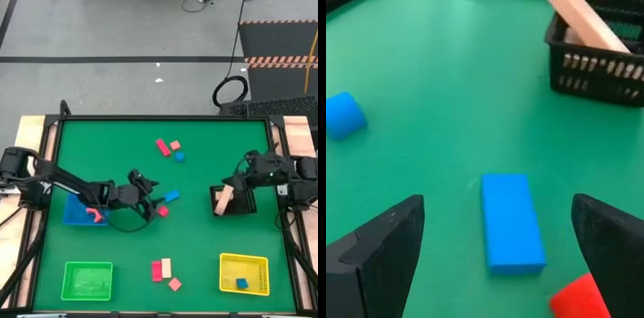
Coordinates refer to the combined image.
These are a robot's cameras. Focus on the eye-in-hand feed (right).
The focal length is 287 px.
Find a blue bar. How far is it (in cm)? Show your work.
Pixel: (512, 222)
Edge pixels: (507, 174), (517, 274)
Apparent size = √((517 − 507)² + (274 − 174)²) = 100 px
Physical size ≈ 6.1 cm
Depth = focal length × physical size ÷ apparent size = 287 × 6.1 ÷ 100 = 17.5 cm
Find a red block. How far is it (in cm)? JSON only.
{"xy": [578, 296], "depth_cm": 13.4}
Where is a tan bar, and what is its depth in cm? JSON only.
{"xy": [586, 22], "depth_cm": 23.0}
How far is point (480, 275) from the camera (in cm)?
15.7
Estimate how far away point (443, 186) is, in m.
0.197
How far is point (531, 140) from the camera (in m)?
0.227
